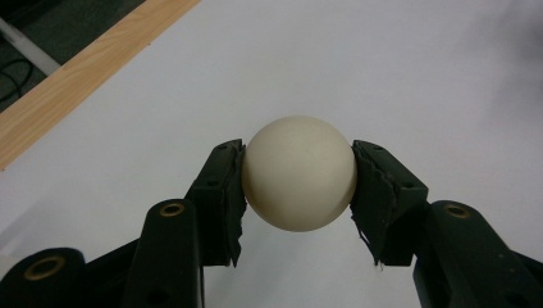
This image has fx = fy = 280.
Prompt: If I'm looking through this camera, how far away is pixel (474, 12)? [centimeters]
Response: About 32.1 cm

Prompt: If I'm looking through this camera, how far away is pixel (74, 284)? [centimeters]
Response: About 5.3 cm

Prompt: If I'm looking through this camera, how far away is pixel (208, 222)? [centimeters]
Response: About 7.6 cm

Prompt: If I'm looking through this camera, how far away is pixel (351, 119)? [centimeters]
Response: About 27.0 cm

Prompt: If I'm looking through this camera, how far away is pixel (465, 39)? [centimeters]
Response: About 30.4 cm

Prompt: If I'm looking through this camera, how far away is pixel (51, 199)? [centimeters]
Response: About 25.4 cm

